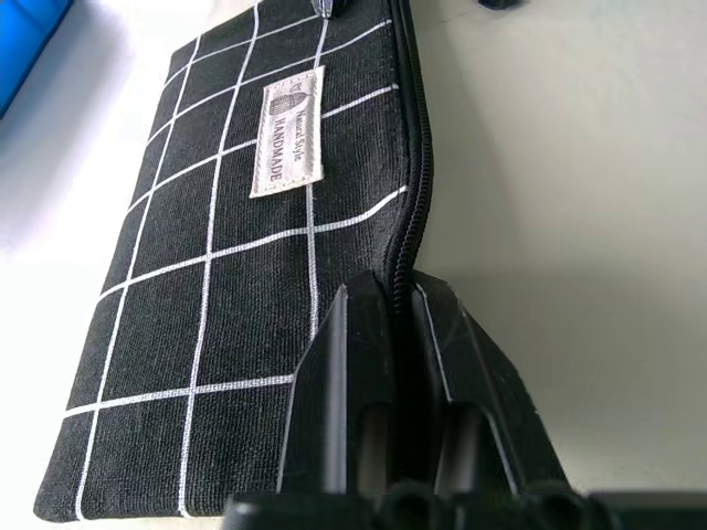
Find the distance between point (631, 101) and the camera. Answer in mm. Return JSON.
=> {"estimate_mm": 118}
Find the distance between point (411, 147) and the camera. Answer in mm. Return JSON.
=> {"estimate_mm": 115}
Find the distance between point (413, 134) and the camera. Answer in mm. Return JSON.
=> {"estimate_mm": 118}
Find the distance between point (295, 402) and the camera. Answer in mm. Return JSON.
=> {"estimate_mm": 64}
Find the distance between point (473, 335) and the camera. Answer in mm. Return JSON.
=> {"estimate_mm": 71}
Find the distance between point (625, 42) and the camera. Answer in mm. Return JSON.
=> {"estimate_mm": 127}
